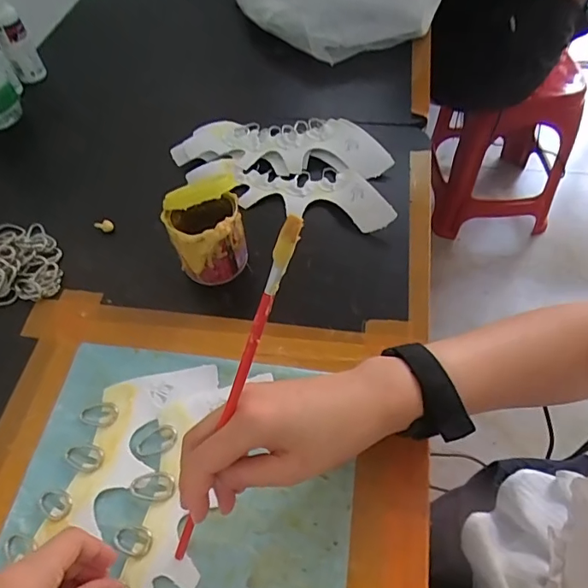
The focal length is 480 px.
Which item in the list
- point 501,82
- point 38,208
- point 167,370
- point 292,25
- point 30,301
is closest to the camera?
point 167,370

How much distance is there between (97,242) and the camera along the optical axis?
51.1cm

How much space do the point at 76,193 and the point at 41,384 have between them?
1.406 feet

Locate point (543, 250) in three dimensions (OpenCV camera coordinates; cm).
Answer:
(74.0, -12.8, 142.3)

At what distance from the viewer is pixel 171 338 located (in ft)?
1.417

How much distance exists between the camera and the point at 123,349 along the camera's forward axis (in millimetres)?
427

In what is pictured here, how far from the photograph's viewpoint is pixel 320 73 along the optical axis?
0.661m

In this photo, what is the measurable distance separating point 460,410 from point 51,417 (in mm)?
321

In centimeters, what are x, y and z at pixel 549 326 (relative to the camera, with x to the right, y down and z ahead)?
(19.0, 2.4, 35.9)

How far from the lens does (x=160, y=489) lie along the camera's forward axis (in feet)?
1.176

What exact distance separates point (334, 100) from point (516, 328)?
1.485 feet

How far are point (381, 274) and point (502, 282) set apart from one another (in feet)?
3.042

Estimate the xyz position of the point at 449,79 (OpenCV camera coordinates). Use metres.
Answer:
(0.322, -0.444, 0.993)

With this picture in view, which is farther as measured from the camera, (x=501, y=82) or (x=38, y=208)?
(x=501, y=82)

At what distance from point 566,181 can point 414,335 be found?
4.413 ft

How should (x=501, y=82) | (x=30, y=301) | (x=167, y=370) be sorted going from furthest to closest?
1. (x=501, y=82)
2. (x=30, y=301)
3. (x=167, y=370)

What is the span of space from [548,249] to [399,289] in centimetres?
119.4

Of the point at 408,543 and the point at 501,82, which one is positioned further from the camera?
the point at 501,82

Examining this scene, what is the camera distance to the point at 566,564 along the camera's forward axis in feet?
1.015

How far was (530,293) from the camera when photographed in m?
1.276

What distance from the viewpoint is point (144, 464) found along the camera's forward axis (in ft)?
1.214

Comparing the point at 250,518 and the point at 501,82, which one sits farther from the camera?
the point at 501,82

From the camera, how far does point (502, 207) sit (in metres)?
1.331
